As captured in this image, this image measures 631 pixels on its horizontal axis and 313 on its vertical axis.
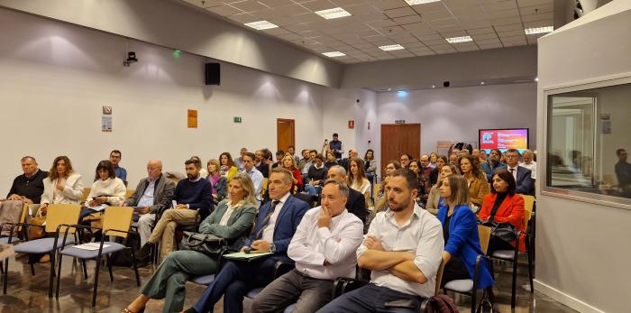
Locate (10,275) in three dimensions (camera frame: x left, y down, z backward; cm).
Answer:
(352, 137, -494)

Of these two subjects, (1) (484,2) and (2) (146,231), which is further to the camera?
(1) (484,2)

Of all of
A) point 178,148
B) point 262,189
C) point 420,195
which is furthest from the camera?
point 178,148

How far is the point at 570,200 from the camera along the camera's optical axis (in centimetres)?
416

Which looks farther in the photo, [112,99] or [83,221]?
[112,99]

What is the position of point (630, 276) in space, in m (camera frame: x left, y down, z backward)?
(-2.60, 0.99, -3.53)

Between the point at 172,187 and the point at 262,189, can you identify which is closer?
the point at 172,187

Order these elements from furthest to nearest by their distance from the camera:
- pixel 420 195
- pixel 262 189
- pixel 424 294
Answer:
pixel 262 189 → pixel 420 195 → pixel 424 294

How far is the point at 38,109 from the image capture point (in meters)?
7.05

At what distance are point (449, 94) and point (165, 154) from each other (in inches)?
417

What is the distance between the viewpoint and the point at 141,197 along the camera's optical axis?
6.05 m

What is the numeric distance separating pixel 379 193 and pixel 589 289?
128 inches

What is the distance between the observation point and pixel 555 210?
434cm

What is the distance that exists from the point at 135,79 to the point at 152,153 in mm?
1562

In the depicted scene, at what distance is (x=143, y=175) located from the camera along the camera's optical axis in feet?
28.9

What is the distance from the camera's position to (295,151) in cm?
1365

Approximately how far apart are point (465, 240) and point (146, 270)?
12.5 ft

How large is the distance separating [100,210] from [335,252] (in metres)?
4.28

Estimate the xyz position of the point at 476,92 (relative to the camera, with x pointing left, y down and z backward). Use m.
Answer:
(-5.72, -2.28, -15.21)

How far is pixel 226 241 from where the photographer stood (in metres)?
3.65

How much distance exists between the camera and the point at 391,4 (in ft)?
28.1

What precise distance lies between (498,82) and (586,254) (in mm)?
11646

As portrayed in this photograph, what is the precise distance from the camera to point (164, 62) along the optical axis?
30.4 ft
